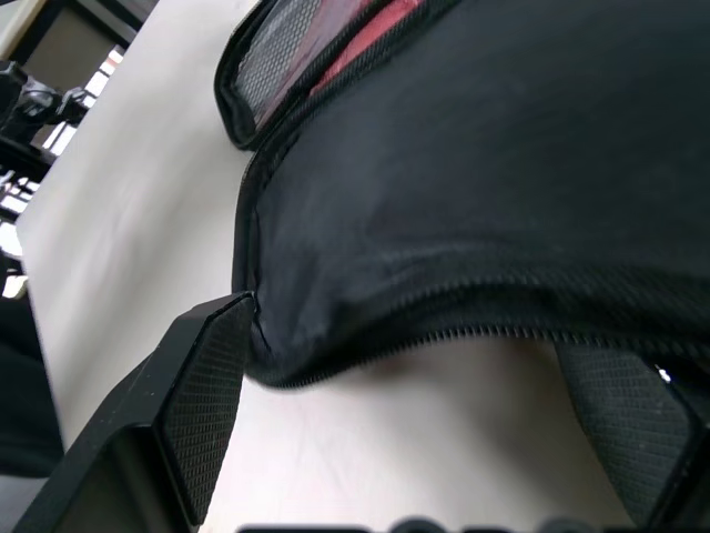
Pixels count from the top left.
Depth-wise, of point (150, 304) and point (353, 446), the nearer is point (353, 446).
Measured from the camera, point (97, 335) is 28 cm away.
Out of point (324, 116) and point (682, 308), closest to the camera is point (682, 308).
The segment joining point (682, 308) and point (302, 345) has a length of 8 cm.
